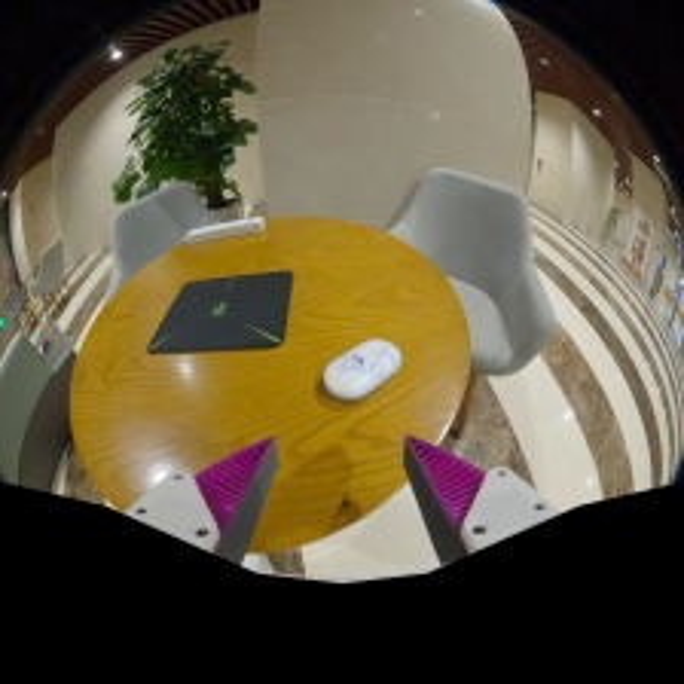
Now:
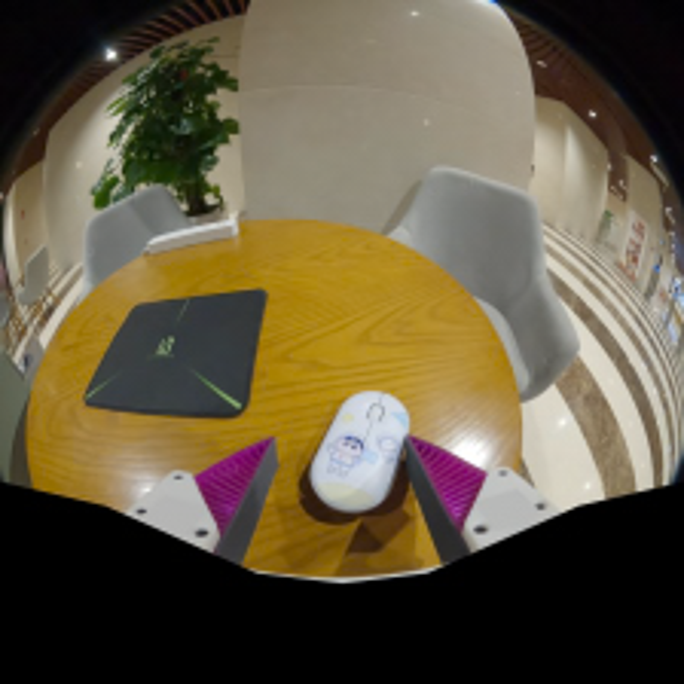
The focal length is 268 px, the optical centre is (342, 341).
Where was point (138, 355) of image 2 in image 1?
[196, 315]
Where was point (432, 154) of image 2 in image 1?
[431, 156]
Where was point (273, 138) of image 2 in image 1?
[289, 144]
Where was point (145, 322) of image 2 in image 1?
[197, 293]
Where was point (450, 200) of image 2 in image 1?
[446, 198]
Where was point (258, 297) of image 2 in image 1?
[287, 276]
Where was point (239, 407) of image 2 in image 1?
[278, 341]
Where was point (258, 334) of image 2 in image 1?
[288, 299]
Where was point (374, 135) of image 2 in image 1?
[378, 140]
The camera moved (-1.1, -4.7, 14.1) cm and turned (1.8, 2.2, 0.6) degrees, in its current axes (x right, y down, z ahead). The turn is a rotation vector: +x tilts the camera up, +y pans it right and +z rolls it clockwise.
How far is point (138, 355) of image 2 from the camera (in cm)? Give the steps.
Match in image 1: (196, 315)
Lens distortion: too large to triangulate
Depth ≈ 26.6 cm
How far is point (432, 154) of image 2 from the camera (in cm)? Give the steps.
Match in image 1: (431, 156)
Lens distortion: too large to triangulate
Depth ≈ 87.4 cm
